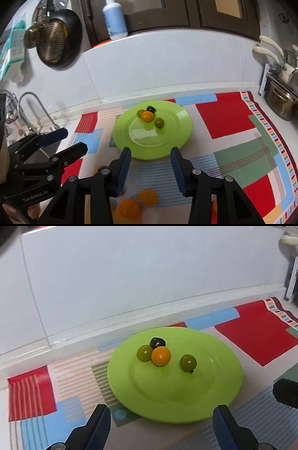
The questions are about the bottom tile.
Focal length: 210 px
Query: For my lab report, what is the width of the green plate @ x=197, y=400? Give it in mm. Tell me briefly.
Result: It's about 218 millimetres across.
